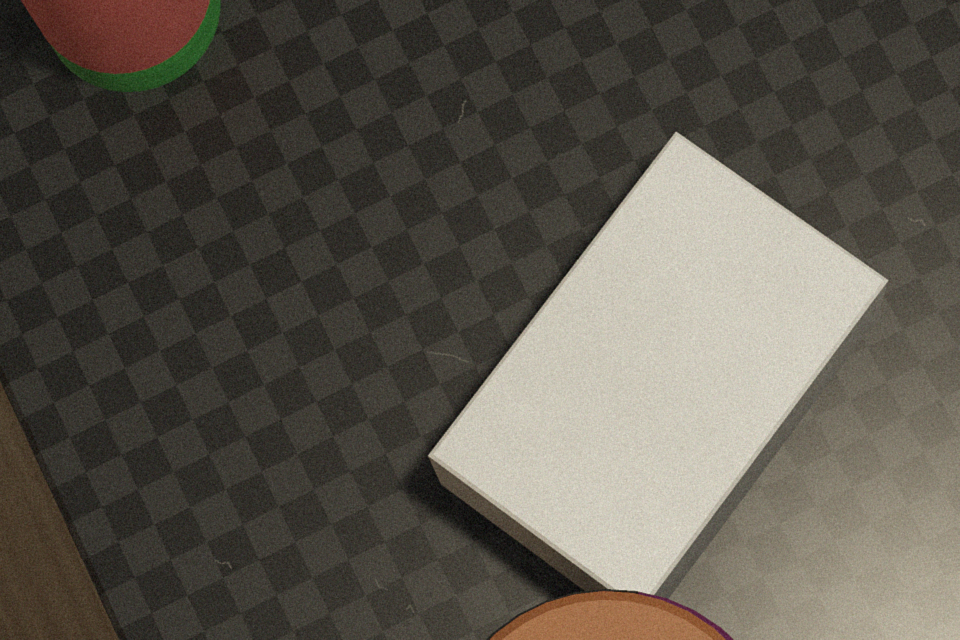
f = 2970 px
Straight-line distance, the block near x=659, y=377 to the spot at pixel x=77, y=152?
0.161 meters
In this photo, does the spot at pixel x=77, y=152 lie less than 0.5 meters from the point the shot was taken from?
no
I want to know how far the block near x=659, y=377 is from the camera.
0.663 meters
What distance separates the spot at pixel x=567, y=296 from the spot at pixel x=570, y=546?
0.057 meters
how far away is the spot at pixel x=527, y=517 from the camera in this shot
0.658 meters
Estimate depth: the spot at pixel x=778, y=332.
0.664 meters
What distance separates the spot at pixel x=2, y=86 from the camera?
0.731 meters
